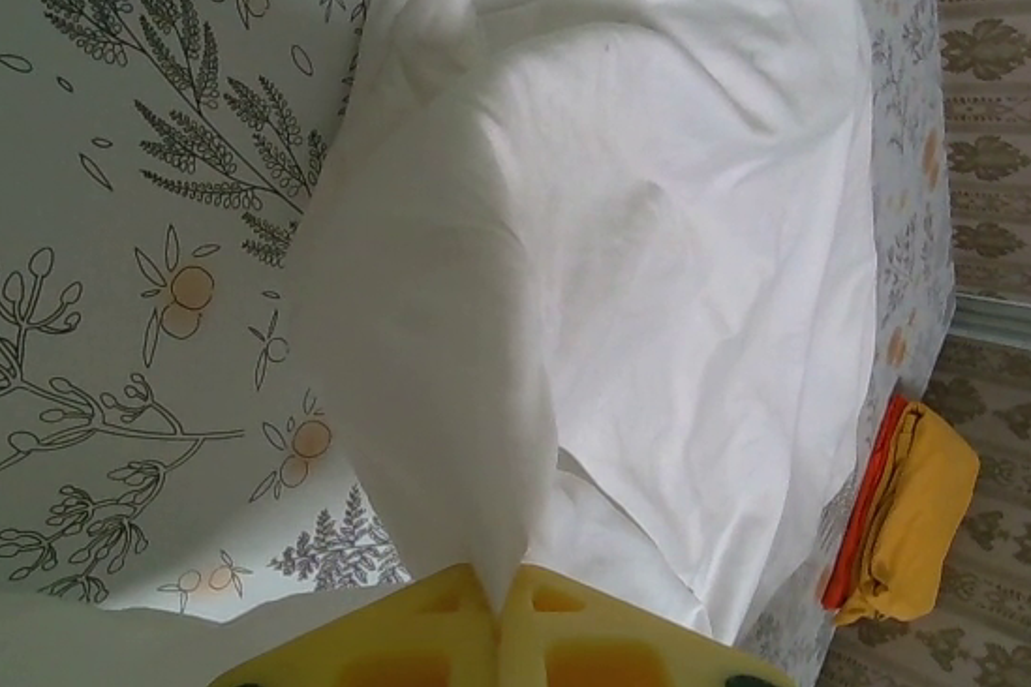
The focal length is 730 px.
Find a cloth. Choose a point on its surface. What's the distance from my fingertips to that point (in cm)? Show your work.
Where the fingertips would meet: at (495, 599), depth: about 9.4 cm
Cloth: at (919, 509), depth: about 71.7 cm
Ahead = object depth - fingertip depth = 71.7 - 9.4 = 62.3 cm
Right of the fingertips: about 43.1 cm
Down from the fingertips: about 14.2 cm
Total distance = sqrt(ahead^2 + right^2 + down^2) = sqrt(62.3^2 + 43.1^2 + 14.2^2) = 77.1 cm
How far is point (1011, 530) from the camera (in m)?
0.802
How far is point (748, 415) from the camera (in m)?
0.398
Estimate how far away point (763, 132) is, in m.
0.313
